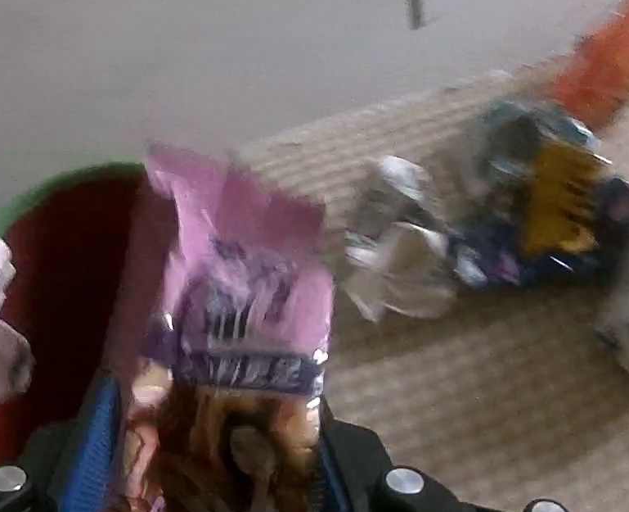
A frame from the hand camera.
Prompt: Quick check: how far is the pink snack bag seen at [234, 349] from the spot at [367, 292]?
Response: approximately 5.3 inches

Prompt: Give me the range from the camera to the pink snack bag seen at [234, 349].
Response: approximately 3.9 inches

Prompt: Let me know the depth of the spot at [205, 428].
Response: approximately 3.8 inches

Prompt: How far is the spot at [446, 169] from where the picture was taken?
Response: approximately 11.8 inches

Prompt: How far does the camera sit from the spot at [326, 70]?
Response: approximately 22.7 inches

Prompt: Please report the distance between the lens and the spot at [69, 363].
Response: approximately 15.3 inches

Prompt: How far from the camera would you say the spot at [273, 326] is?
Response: approximately 4.0 inches

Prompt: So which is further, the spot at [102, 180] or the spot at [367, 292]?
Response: the spot at [102, 180]

